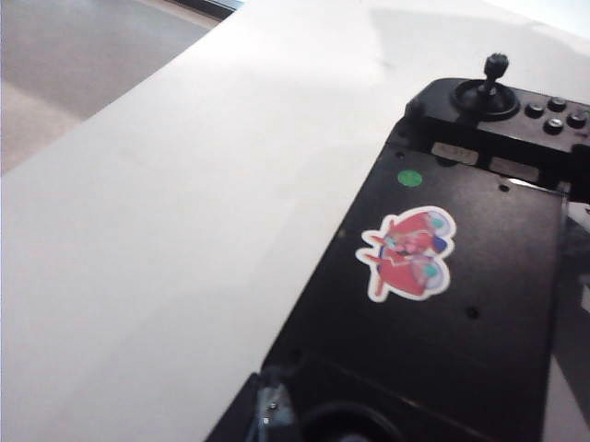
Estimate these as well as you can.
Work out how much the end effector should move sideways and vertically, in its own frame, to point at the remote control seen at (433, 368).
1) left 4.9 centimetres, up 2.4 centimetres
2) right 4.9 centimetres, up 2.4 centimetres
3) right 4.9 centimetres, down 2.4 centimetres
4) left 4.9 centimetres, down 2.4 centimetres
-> 3
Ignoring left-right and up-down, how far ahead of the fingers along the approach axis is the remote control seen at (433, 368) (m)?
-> 0.028 metres
